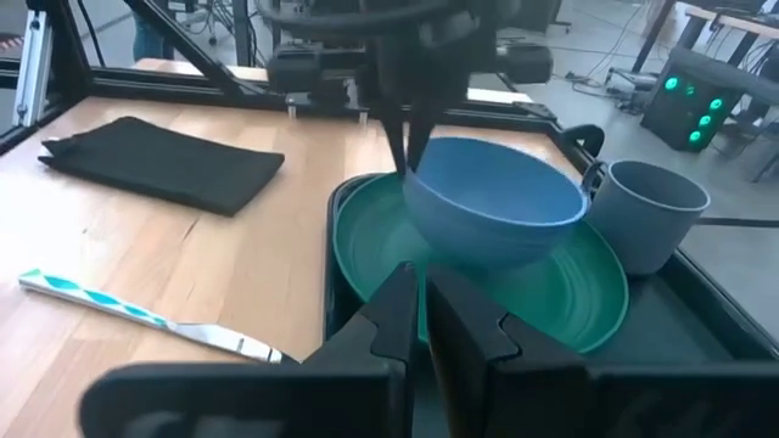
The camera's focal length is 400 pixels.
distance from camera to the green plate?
I'd say 32.9 centimeters.
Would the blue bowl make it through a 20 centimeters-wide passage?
yes
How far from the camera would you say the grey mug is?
Maybe 33.9 centimeters.
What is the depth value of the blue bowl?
The camera is 38.8 centimeters from the blue bowl.
